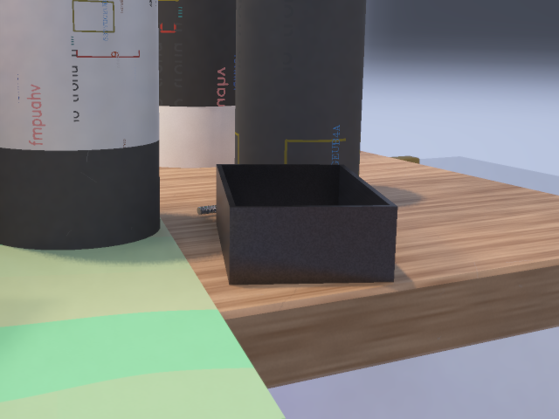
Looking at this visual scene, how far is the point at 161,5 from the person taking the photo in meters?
0.52

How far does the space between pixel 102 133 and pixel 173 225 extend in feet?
0.22

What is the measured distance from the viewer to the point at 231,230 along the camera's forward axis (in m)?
0.28

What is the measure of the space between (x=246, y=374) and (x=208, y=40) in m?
0.35

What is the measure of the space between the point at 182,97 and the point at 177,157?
0.129 feet

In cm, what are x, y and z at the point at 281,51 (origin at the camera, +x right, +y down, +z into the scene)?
(0.1, -7.7, 40.0)

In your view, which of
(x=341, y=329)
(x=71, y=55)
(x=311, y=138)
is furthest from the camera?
(x=311, y=138)

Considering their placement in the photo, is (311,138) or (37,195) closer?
(37,195)

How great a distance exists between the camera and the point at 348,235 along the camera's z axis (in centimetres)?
28.8

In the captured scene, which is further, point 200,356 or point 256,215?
point 256,215

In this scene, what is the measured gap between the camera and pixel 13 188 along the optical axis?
0.32 metres

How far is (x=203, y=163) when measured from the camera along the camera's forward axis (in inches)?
21.18

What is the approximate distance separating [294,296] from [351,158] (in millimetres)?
162

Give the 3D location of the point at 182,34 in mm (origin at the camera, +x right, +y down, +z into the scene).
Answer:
(-61, -111, 518)

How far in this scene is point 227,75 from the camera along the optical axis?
1.754ft

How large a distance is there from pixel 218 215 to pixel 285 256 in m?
0.07

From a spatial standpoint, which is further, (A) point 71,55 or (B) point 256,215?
(A) point 71,55

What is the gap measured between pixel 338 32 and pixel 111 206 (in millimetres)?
148

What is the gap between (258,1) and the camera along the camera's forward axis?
1.318ft

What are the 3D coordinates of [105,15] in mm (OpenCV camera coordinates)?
(-67, -75, 314)

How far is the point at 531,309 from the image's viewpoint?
32.5 cm

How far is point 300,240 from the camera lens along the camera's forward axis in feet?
0.94

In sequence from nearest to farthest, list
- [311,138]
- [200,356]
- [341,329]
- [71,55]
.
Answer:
[200,356], [341,329], [71,55], [311,138]
